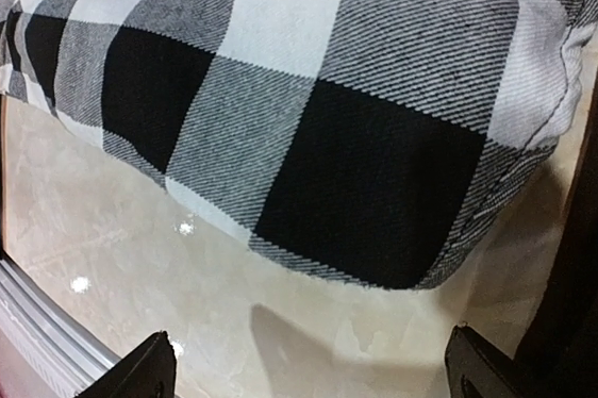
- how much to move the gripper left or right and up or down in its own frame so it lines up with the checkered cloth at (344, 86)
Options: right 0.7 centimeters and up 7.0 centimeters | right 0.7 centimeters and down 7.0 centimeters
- right 0.7 centimeters and up 7.0 centimeters
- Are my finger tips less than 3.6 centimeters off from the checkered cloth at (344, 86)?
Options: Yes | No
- No
